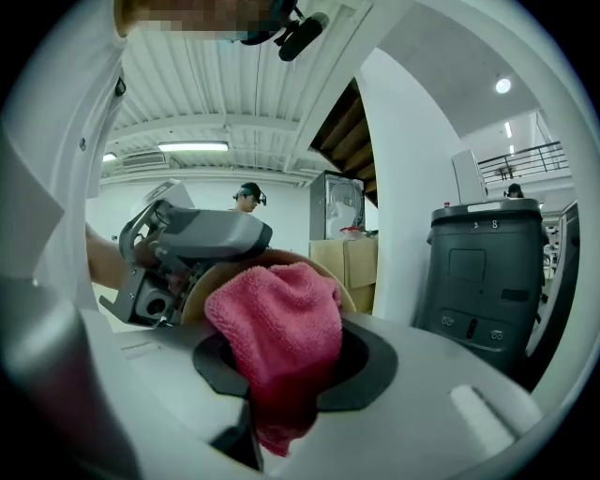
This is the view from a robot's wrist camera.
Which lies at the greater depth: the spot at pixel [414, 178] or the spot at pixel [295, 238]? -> spot at pixel [295, 238]
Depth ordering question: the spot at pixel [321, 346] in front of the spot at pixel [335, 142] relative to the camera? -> yes
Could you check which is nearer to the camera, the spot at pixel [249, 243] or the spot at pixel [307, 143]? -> spot at pixel [249, 243]
